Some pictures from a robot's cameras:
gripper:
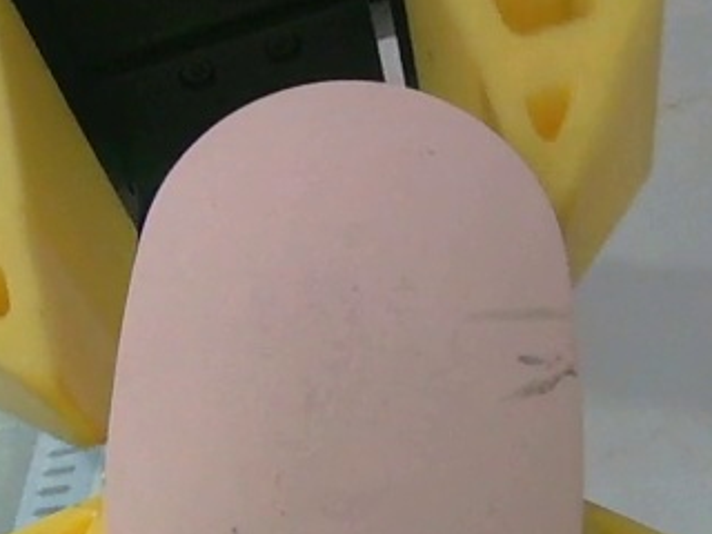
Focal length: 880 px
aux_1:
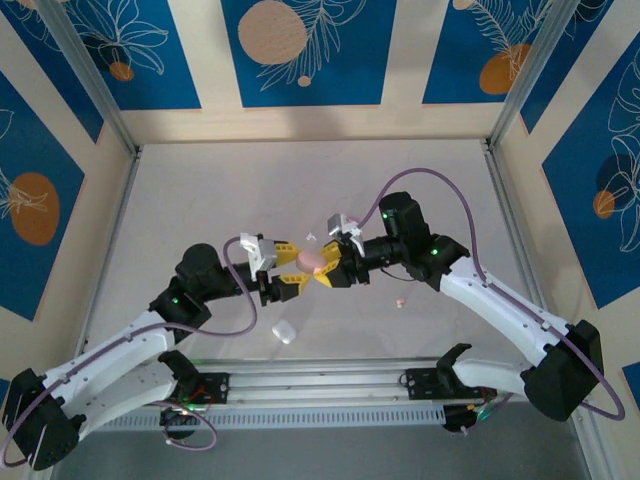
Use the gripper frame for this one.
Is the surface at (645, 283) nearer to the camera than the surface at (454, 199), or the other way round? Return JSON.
{"estimate": "surface at (454, 199)"}

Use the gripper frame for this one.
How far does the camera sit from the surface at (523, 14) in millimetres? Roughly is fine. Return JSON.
{"estimate_mm": 103}

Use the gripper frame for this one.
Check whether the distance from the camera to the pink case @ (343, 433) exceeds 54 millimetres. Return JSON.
{"estimate": true}

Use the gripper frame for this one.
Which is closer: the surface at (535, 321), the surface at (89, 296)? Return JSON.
{"estimate": "surface at (535, 321)"}

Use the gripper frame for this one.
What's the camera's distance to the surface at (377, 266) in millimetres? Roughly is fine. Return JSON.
{"estimate_mm": 77}

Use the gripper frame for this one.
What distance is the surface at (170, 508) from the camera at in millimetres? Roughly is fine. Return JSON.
{"estimate_mm": 70}

